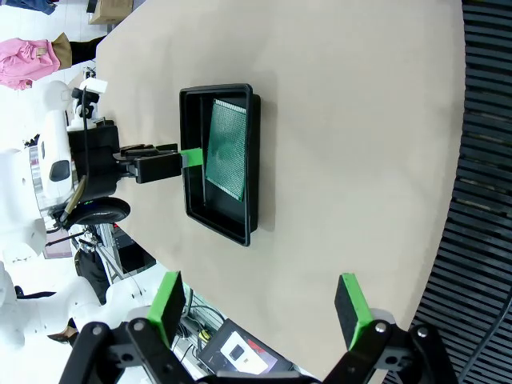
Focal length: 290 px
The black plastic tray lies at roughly 43.5 cm from the camera.
